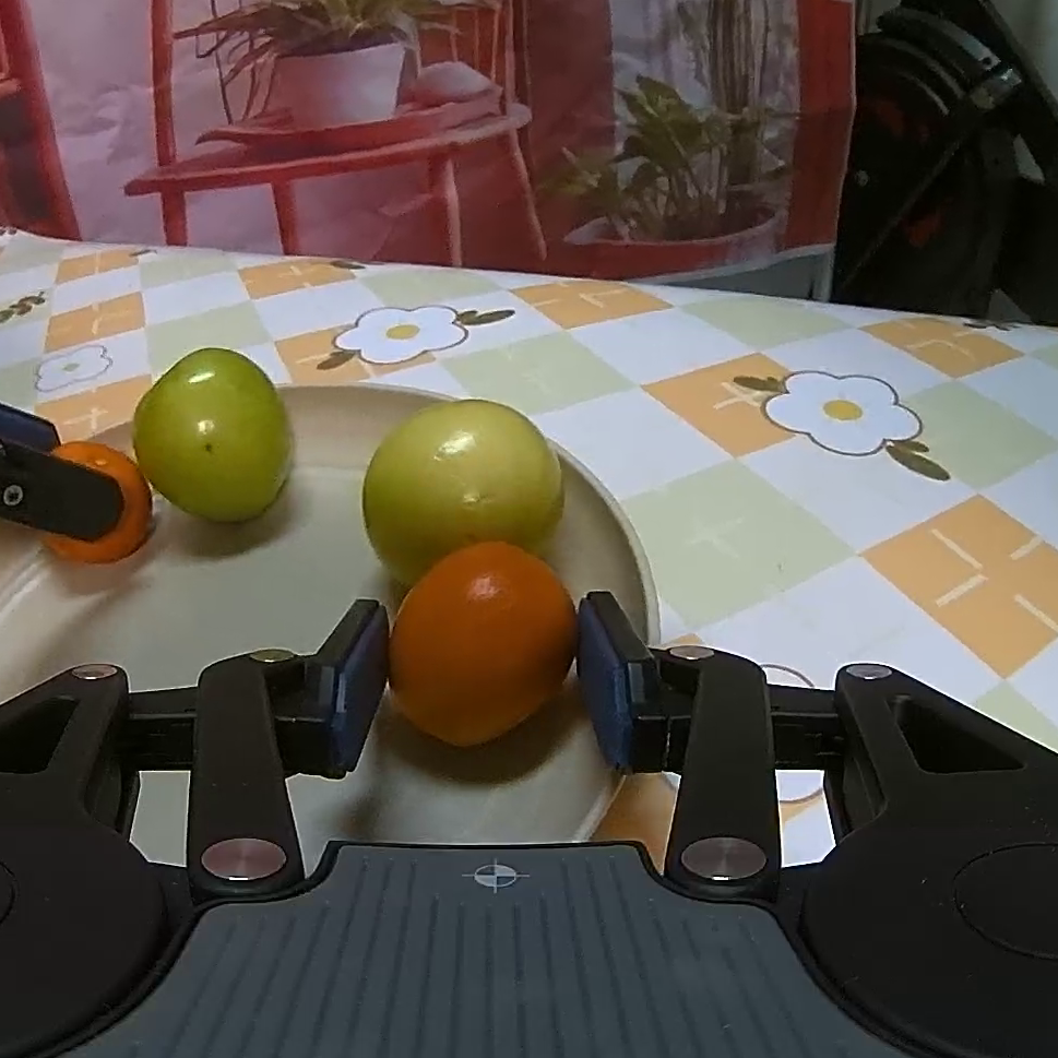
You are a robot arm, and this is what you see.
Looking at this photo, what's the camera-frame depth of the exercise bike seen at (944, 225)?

102.6 centimetres

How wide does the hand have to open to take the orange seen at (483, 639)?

3.7 centimetres

